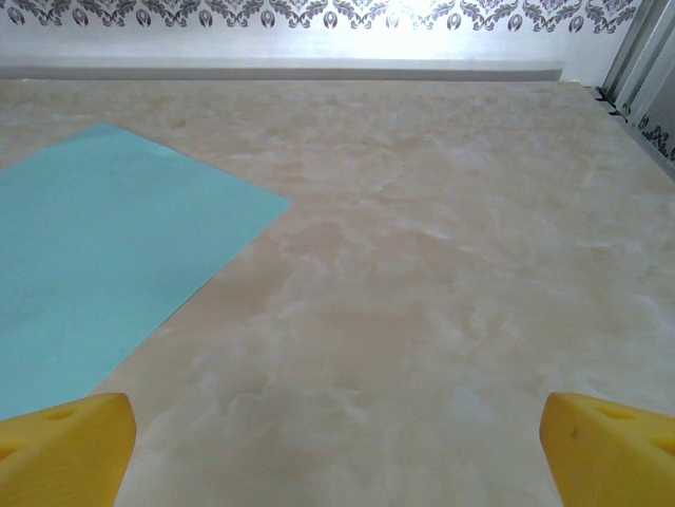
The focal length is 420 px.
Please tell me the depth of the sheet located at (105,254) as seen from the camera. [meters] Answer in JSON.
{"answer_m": 0.238}

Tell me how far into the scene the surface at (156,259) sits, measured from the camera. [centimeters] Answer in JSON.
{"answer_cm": 23.5}

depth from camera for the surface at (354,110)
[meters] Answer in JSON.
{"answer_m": 0.362}

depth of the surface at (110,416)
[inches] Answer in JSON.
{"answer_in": 3.3}

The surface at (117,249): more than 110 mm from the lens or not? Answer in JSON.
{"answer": true}

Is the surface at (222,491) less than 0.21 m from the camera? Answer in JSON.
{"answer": true}

